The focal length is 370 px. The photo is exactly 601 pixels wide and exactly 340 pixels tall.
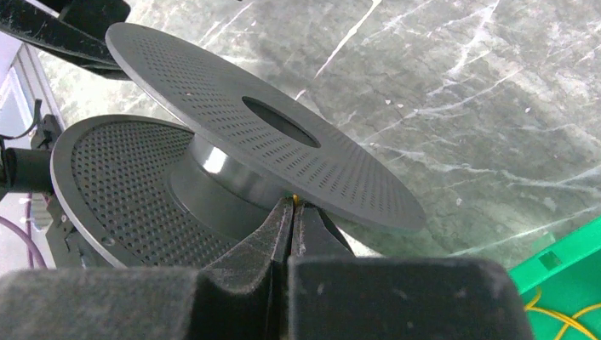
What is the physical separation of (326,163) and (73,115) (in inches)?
20.88

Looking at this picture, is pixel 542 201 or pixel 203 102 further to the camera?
pixel 542 201

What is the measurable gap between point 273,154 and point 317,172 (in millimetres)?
23

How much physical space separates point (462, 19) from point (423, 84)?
5.4cm

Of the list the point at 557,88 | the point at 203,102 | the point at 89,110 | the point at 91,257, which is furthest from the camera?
the point at 89,110

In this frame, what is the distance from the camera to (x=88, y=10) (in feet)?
0.841

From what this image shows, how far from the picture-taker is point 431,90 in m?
0.274

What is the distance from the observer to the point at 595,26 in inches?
8.67

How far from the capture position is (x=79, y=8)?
0.250 meters

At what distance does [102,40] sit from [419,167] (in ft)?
0.827

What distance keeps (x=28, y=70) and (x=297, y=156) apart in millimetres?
712

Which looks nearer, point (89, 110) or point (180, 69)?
point (180, 69)

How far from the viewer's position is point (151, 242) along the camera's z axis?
16.0 centimetres

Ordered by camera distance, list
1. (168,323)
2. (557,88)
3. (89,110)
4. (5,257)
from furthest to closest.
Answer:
(5,257)
(89,110)
(557,88)
(168,323)

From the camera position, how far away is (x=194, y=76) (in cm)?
16.8

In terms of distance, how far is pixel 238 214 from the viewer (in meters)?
0.190

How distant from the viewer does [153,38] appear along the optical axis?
0.181m

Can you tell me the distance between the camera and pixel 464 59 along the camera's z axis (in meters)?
0.262

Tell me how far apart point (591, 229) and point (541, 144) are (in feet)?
0.314

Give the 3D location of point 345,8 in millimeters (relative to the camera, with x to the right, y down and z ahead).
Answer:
(40, -142, 320)

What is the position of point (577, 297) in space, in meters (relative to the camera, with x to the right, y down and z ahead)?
(0.164, 0.076, 0.212)

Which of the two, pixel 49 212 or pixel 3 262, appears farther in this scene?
pixel 3 262

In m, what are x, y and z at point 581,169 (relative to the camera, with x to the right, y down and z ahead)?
(0.173, 0.000, 0.219)
